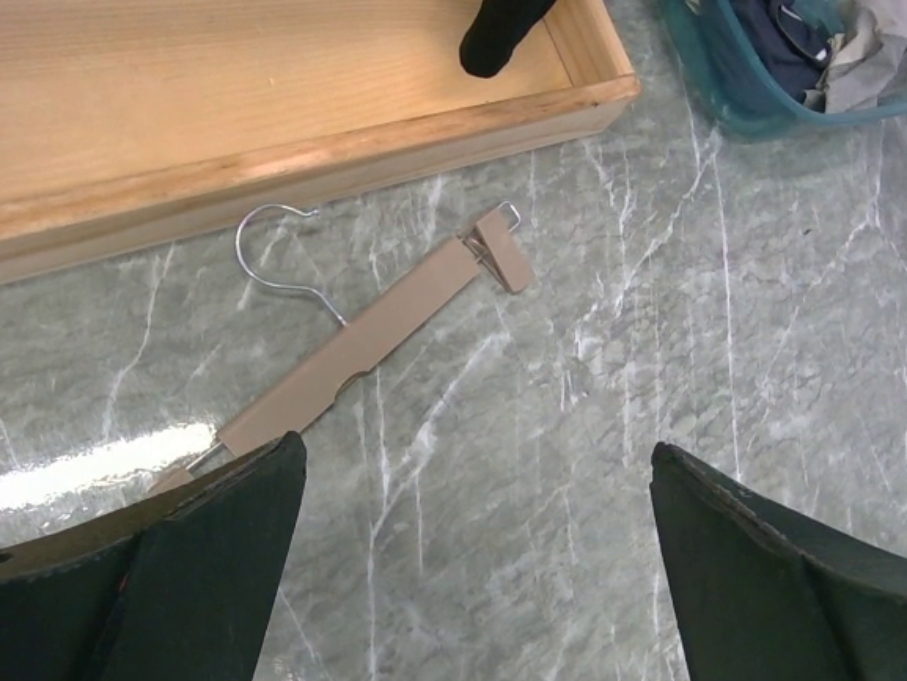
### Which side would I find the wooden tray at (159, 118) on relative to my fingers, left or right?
left

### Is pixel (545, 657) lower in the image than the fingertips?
yes

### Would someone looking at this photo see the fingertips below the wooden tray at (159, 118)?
yes

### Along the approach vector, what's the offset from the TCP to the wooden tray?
24.9 cm

